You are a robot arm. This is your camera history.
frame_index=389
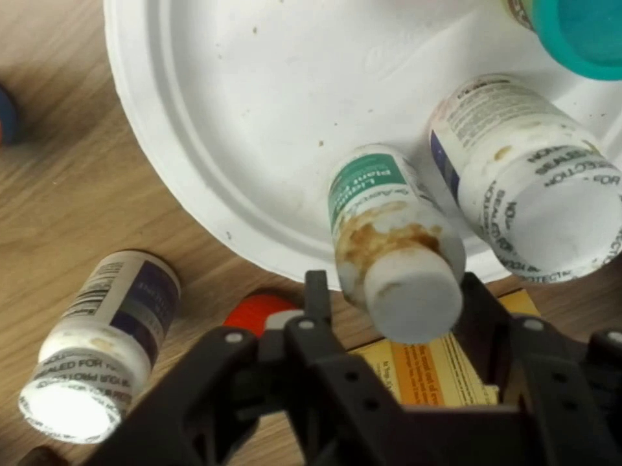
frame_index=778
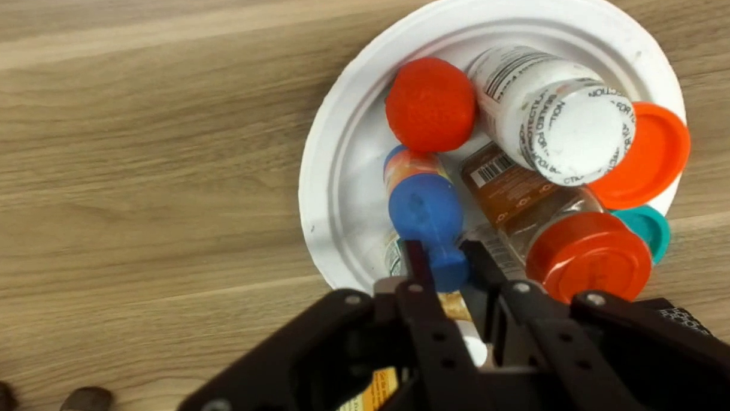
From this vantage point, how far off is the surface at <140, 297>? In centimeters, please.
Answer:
I'd estimate 28.9 cm.
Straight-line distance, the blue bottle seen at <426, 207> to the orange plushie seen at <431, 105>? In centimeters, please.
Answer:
The distance is about 4.9 cm.
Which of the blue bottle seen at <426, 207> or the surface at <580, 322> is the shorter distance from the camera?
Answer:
The surface at <580, 322> is in front.
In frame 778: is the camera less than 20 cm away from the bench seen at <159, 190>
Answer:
No
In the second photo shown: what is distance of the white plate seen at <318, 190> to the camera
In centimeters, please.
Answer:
The camera is 23.9 cm from the white plate seen at <318, 190>.
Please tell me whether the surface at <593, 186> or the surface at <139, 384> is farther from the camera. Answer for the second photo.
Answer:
The surface at <139, 384> is more distant.
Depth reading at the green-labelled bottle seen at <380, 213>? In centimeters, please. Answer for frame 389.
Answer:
That's 15.3 cm.
